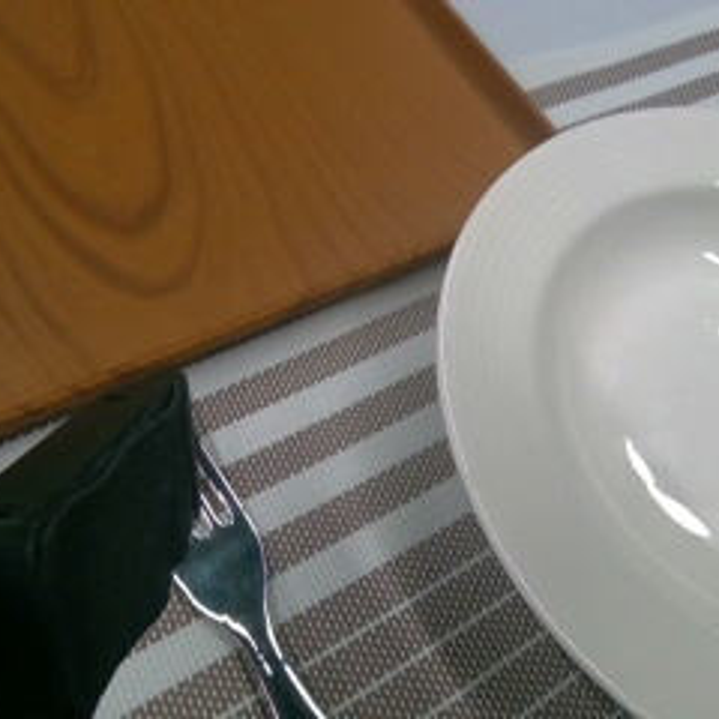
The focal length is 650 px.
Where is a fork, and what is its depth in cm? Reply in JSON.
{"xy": [220, 576], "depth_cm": 16.8}
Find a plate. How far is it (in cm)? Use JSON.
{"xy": [699, 250], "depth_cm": 22.8}
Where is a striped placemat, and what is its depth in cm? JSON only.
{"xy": [411, 636], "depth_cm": 17.0}
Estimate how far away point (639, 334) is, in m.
0.215
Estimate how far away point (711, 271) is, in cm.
22.8
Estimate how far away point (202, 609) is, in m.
0.164
